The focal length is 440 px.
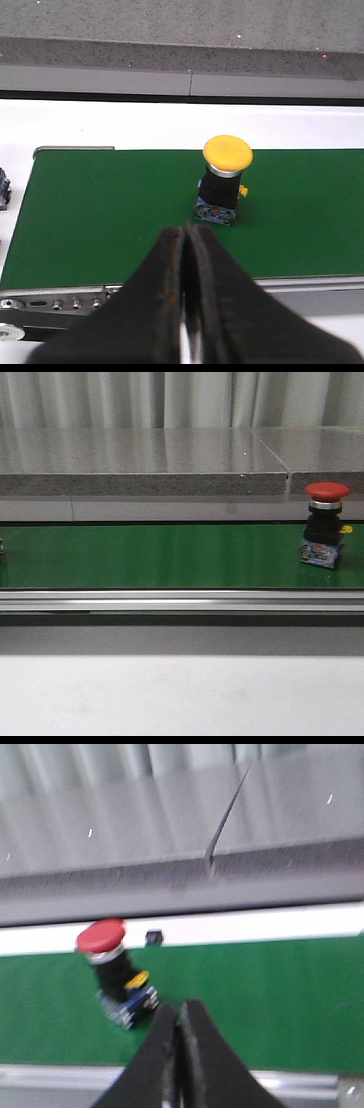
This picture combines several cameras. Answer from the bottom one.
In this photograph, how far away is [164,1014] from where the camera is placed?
0.356 ft

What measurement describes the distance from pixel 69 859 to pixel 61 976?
0.877ft

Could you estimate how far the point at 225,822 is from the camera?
643 millimetres

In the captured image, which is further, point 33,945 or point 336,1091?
point 33,945

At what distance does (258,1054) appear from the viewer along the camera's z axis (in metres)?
0.285

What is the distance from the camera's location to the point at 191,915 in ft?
2.001

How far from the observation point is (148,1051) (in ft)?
0.293

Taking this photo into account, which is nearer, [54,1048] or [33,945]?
[54,1048]

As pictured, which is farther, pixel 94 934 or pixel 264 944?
pixel 264 944

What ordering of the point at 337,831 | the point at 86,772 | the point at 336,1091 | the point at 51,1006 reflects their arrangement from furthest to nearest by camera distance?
the point at 86,772
the point at 337,831
the point at 51,1006
the point at 336,1091

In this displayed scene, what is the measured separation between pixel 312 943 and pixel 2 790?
104.6 centimetres

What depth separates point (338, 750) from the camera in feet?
3.007

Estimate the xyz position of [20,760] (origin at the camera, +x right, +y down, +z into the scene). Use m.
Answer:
(-0.409, -0.421, 1.109)

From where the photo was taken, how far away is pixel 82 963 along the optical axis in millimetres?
424

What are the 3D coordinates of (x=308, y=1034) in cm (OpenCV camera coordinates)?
(8.3, 7.1, 29.1)

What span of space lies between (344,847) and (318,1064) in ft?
1.018

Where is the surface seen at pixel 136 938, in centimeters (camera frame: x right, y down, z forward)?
(-6.0, 1.7, 58.2)

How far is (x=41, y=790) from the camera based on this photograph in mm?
1146

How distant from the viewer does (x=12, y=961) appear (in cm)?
45.4

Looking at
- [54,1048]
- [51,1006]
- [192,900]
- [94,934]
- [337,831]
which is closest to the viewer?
[94,934]

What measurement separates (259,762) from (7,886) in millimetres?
617

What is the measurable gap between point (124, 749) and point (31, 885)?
1.823ft

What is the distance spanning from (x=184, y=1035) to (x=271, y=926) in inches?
18.17
